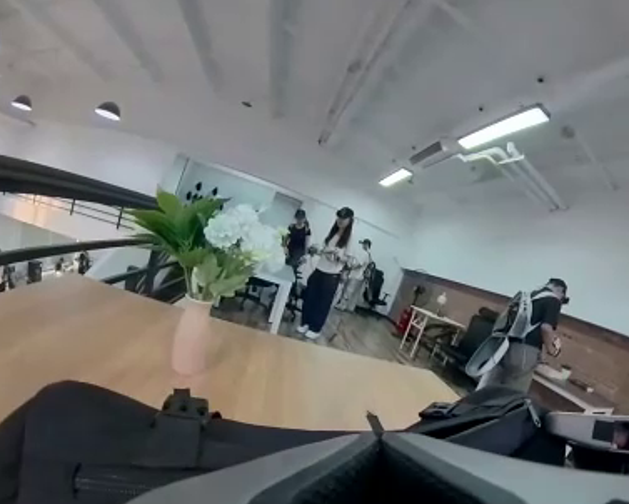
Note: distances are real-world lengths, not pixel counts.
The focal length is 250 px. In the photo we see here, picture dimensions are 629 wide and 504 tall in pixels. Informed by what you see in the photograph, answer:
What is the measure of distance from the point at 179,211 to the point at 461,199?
521.9 cm

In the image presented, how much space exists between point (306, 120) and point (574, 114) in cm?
462.1

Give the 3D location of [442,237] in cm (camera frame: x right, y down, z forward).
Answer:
(250.2, -36.6, 460.9)

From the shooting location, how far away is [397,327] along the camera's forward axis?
15.266 ft

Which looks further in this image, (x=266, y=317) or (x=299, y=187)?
(x=299, y=187)

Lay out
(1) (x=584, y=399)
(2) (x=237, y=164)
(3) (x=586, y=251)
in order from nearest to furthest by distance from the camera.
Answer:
(1) (x=584, y=399)
(3) (x=586, y=251)
(2) (x=237, y=164)

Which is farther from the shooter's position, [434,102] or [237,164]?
[237,164]

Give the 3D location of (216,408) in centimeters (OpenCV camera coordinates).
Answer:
(-15.3, 21.4, 31.7)

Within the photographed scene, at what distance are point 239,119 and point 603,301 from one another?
22.350 feet

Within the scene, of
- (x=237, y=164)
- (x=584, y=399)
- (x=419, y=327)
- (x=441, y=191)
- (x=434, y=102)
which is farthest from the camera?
(x=237, y=164)

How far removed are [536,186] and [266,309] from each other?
381.8cm

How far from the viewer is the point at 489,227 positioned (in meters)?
3.517

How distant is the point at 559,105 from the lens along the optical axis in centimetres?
151.9

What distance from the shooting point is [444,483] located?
0.047m

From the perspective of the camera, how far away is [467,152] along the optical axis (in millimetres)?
2702

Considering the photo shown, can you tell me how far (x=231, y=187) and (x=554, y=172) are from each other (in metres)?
6.006

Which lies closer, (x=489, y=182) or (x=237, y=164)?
(x=489, y=182)

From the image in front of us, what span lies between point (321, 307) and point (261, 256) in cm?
276.0

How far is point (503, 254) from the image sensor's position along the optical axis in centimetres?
306.1

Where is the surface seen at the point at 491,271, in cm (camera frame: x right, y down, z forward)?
(260.6, 18.3, 316.6)

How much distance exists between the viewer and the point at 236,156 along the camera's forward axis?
5.523 meters

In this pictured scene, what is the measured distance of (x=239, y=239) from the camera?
1.142 feet

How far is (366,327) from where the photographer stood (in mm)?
4308
